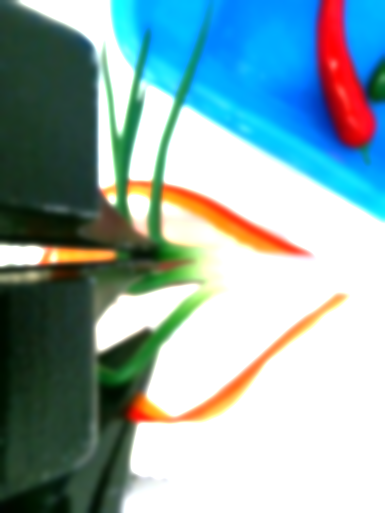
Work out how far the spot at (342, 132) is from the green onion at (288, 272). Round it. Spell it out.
twenty-two centimetres
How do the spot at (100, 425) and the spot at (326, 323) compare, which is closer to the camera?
the spot at (100, 425)
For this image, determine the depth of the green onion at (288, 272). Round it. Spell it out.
twelve centimetres
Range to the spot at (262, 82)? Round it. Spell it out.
twenty-nine centimetres
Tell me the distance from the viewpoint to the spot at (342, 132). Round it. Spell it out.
twenty-eight centimetres
